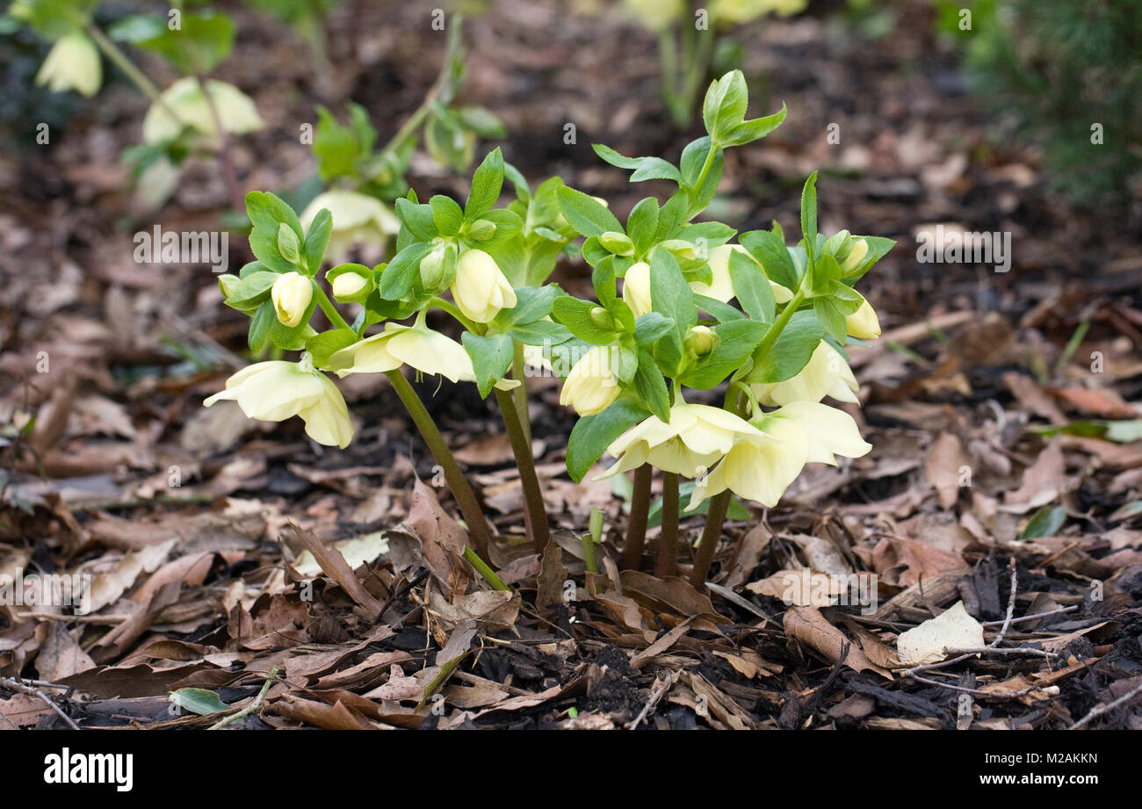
the hellebore plant located at (589, 345) range from camera (centimetres)	67.2
the pale yellow hellebore flower located at (408, 353) range from camera (centimetres)	64.8
the surface at (965, 370) range from camera (centimetres)	106.6
the pale dry leaf fragment located at (940, 637) range from camera (centimetres)	74.1
the thick green stem located at (724, 494) range from camera (centimetres)	69.8
